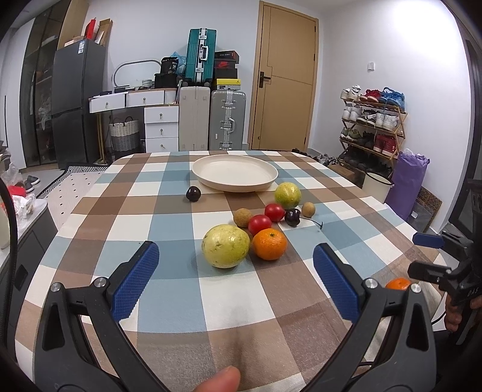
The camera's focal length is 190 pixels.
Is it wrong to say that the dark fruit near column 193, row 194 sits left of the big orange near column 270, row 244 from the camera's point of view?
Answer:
no
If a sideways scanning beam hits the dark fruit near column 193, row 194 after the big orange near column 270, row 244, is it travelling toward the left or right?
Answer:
left
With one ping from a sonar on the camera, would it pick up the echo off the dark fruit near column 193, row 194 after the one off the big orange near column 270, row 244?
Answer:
yes
